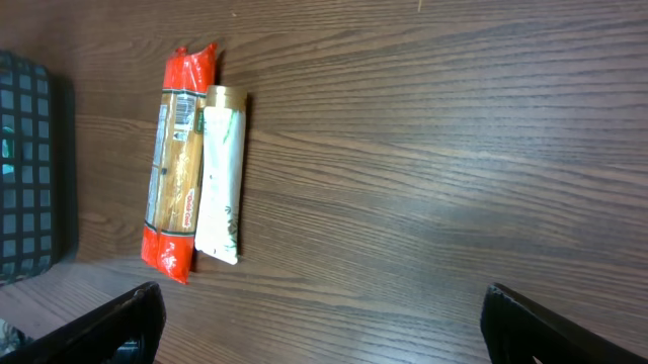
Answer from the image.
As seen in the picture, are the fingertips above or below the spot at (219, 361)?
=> The fingertips appear above the spot at (219, 361) in the picture.
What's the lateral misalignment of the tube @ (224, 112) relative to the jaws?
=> I'd say 0.114 m to the left.
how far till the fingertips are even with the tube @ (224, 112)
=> 0.305 m or so.
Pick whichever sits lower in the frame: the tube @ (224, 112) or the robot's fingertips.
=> In the frame, the robot's fingertips appear lower than the tube @ (224, 112).
